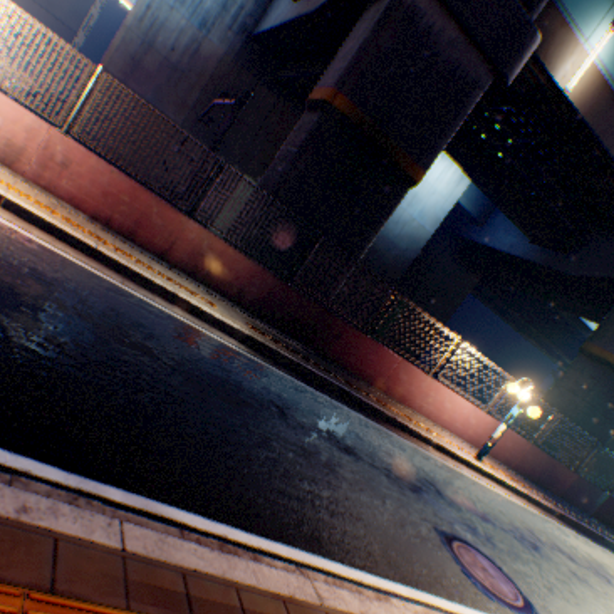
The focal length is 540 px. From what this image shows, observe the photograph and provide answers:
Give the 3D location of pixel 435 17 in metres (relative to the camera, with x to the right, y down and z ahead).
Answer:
(2.85, -6.38, 12.66)

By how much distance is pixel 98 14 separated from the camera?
55.6 m

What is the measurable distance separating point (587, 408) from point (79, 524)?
20399 mm

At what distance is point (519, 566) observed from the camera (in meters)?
7.82

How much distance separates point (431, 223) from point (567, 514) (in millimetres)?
14361

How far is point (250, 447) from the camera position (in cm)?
545

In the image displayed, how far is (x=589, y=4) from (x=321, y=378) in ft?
40.4

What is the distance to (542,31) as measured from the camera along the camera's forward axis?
47.8 ft

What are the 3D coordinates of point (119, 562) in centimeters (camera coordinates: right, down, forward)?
(-91, 124, 248)

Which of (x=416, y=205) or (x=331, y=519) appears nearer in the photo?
(x=331, y=519)

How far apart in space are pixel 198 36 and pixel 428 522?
18603 millimetres

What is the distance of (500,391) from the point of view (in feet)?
49.5

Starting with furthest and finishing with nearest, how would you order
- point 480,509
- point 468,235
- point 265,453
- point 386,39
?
point 468,235 > point 386,39 > point 480,509 > point 265,453

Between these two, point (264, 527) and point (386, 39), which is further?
point (386, 39)

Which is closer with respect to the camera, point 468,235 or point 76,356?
point 76,356

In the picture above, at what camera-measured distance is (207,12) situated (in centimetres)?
1963

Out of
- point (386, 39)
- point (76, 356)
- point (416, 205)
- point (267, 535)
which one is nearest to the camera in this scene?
point (267, 535)

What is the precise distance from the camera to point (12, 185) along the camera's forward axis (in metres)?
8.45

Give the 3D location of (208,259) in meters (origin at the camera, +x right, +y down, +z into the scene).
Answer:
(-1.99, -0.92, 10.92)

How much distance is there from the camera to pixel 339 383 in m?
11.0

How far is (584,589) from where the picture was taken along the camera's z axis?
912 centimetres

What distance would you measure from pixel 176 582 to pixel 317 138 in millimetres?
11380

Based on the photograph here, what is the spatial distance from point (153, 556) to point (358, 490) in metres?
4.04
